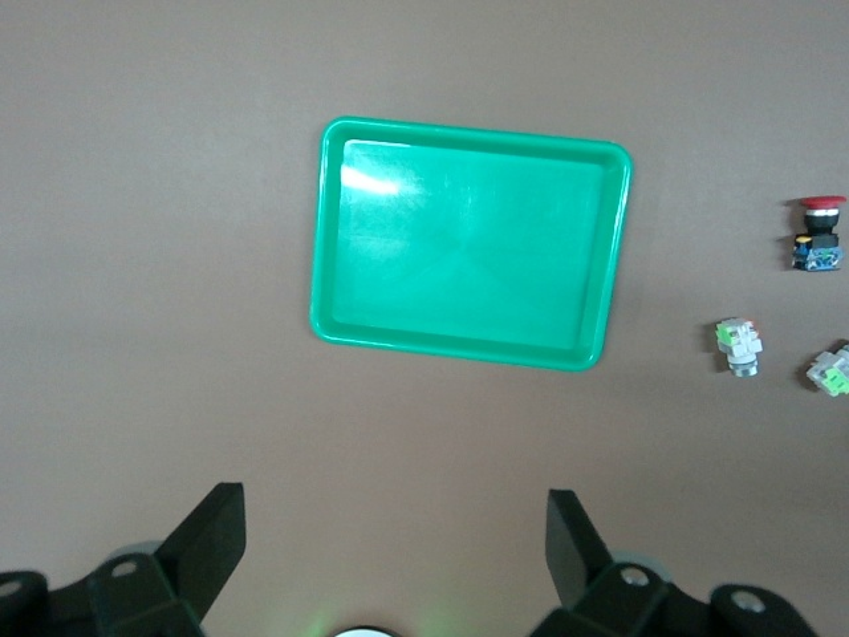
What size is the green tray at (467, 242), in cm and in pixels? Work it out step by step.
True size ~ 33.4 cm
Edge pixels: (316, 229), (615, 258)
Apparent size = sqrt((615 - 316)**2 + (258 - 229)**2) = 300 px
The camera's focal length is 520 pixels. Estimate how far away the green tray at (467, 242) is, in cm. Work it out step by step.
Depth = focal length * true size / apparent size = 520 * 33.4 / 300 = 57.9 cm
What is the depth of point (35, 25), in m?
0.575
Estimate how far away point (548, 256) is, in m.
0.589
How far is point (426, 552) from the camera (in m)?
0.673
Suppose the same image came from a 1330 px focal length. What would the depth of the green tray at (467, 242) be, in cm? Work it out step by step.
Depth = focal length * true size / apparent size = 1330 * 33.4 / 300 = 148.1 cm
